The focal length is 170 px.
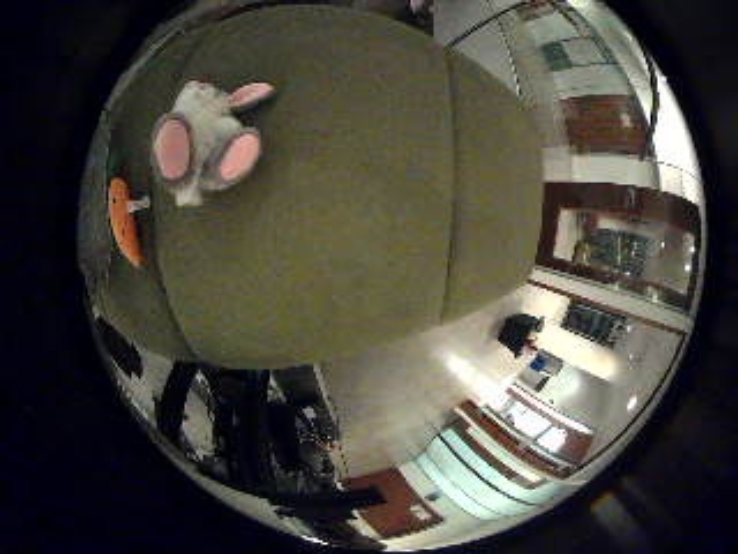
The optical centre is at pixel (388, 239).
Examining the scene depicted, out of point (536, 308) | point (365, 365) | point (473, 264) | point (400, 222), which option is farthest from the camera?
point (536, 308)

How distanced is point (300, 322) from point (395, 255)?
0.194 m

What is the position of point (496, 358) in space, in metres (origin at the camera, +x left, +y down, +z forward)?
(-1.369, 1.588, 1.683)

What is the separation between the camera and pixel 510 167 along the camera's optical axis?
416 mm

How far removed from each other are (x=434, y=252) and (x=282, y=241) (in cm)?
26.5

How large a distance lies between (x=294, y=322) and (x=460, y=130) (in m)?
0.477

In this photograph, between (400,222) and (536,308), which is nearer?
(400,222)

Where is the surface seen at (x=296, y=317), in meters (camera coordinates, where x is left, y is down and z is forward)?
(0.149, 0.129, 0.236)

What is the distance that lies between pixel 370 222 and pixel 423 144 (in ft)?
0.555

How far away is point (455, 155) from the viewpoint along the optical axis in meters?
0.318

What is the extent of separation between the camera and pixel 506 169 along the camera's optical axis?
40.7 cm

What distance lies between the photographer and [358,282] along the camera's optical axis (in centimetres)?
27.3

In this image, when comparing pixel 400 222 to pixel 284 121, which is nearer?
pixel 284 121

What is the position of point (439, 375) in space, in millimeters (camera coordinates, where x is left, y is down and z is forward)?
(-418, 1199, 1193)

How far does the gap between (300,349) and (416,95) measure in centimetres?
50.2

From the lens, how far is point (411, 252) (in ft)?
1.010

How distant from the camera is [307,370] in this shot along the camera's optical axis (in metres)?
0.361

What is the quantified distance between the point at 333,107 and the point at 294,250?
0.216 metres

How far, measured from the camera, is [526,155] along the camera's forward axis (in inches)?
18.13

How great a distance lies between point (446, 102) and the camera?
29.1cm

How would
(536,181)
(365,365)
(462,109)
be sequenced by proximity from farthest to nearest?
(365,365), (536,181), (462,109)

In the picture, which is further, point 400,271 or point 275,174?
point 400,271

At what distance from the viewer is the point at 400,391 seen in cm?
103.1
